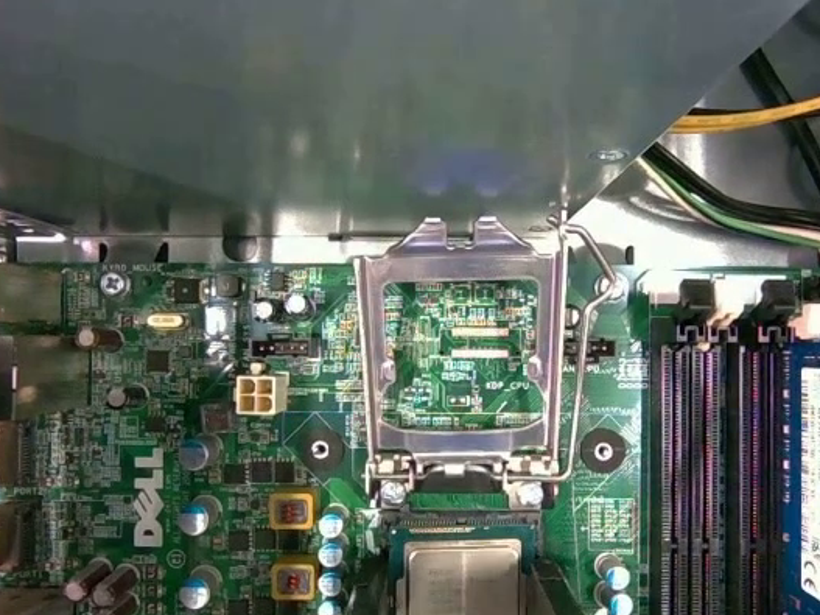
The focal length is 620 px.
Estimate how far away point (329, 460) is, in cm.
16.6
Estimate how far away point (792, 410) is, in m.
0.15
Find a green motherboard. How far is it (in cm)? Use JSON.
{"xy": [150, 365], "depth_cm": 16.6}
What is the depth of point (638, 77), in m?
0.07
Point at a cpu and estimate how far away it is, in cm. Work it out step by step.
Location: (462, 601)
Edges: (408, 603), (520, 603)
Size in pixels = 520 − 408 = 112 px
Real size ≈ 2.8 cm
Distance = focal length × real size / size in pixels = 620 × 2.8 / 112 = 15.5 cm
